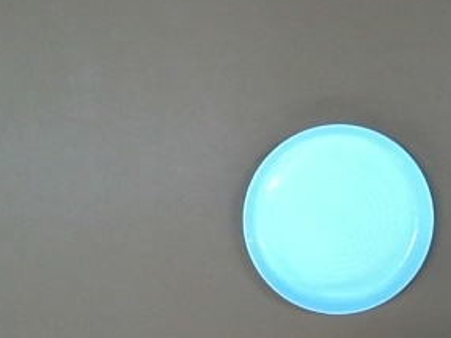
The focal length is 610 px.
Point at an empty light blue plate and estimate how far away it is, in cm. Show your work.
Pixel: (340, 217)
Opposite edges: (242, 219), (434, 219)
Size in pixels = 434 - 242 = 192 px
True size ~ 18.8 cm
Distance = focal length * true size / size in pixels = 610 * 18.8 / 192 = 59.7 cm
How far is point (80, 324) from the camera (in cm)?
64.2
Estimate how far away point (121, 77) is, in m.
0.615
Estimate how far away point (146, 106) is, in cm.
61.6
